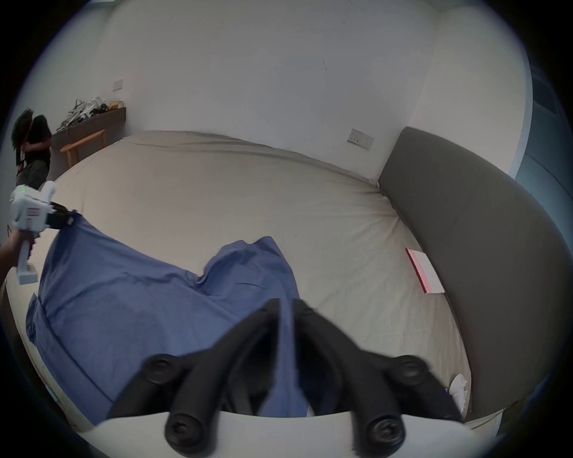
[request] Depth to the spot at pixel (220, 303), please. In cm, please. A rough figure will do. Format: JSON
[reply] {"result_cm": 28}
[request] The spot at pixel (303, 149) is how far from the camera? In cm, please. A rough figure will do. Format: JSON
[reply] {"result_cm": 107}
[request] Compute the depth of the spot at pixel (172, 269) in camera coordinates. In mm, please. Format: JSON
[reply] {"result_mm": 291}
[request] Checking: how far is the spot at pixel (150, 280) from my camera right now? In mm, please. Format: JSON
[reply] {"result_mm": 256}
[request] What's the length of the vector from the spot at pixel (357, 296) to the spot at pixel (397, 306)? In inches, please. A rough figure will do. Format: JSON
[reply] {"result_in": 5}
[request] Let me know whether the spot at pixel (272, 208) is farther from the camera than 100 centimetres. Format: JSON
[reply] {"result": false}
